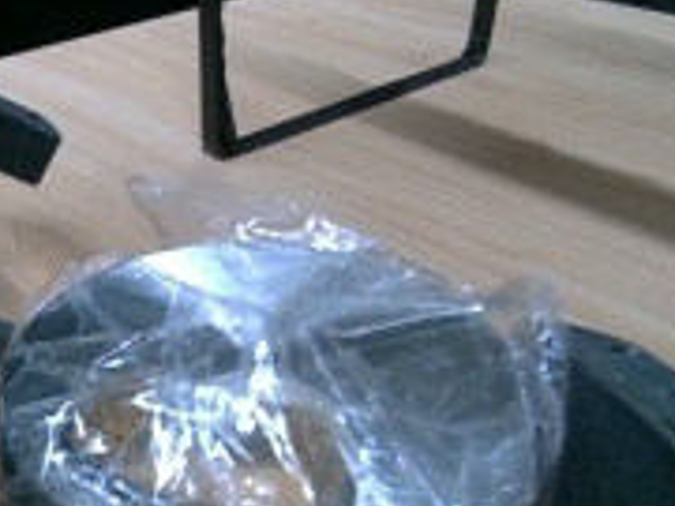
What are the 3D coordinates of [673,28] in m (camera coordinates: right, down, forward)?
(0.201, -0.137, 0.563)

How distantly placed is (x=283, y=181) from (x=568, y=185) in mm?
120

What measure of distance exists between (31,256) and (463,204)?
17.5cm

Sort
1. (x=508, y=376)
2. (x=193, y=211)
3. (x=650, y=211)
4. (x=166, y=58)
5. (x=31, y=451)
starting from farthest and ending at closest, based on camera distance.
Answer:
(x=166, y=58)
(x=650, y=211)
(x=193, y=211)
(x=508, y=376)
(x=31, y=451)

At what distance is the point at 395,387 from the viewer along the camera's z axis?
0.073m

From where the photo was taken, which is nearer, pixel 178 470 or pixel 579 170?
pixel 178 470

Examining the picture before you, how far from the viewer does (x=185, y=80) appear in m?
0.463

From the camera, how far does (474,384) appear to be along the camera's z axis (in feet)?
0.246

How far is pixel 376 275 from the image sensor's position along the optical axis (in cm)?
7.8

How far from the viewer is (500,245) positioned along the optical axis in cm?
32.4

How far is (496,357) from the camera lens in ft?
0.240

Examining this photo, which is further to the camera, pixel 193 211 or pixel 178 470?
pixel 193 211

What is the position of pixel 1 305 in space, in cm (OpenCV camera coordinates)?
(-11.6, 1.8, 26.7)

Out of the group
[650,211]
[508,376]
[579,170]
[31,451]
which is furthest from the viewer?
[579,170]

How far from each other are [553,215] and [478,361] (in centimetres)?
28.8

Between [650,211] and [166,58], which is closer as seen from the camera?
[650,211]

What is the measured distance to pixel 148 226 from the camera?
0.319 m

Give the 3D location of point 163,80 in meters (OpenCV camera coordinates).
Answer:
(-0.099, -0.098, 0.461)

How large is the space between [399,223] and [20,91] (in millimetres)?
238

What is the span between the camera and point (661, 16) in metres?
0.583

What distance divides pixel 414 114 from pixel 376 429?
366 millimetres

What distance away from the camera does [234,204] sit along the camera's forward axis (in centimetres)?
33.6
